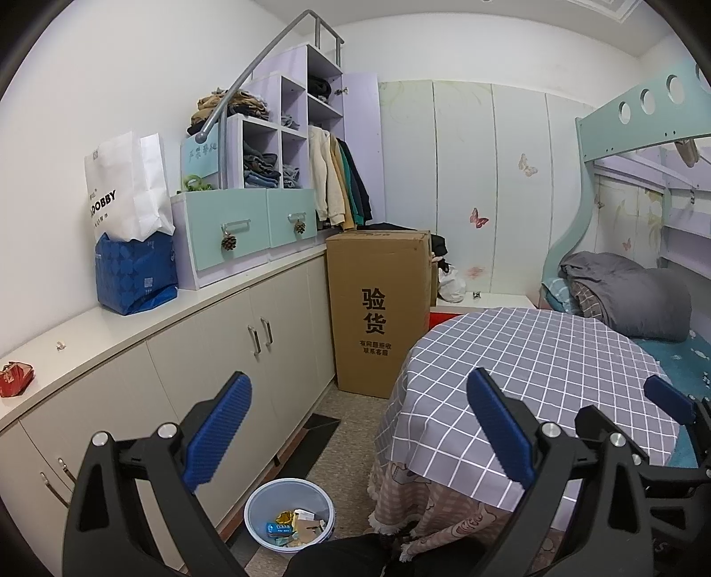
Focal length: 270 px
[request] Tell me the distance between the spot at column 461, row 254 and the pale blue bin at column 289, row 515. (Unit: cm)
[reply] My estimate is 171.4 cm.
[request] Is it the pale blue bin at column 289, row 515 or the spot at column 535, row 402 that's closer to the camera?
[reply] Closer: the spot at column 535, row 402
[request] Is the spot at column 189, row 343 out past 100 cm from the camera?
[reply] No
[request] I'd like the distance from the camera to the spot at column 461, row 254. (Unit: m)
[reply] The depth is 1.713 m.
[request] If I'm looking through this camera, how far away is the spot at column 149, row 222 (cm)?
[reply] Depth: 53.0 cm.
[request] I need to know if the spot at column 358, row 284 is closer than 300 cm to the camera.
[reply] Yes
